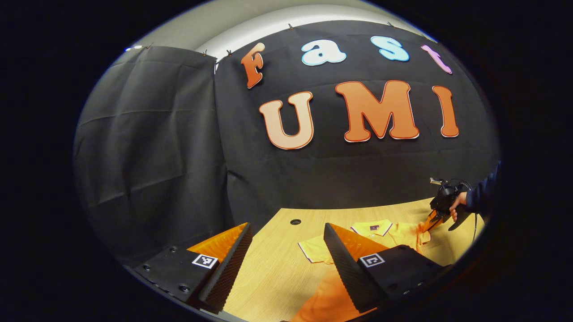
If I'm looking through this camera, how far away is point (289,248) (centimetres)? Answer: Maybe 46.1cm.
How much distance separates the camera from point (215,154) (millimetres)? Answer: That's 773mm.
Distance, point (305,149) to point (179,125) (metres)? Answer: Approximately 0.701m.
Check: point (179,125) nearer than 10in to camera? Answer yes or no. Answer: No.
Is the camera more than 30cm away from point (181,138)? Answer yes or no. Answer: Yes.
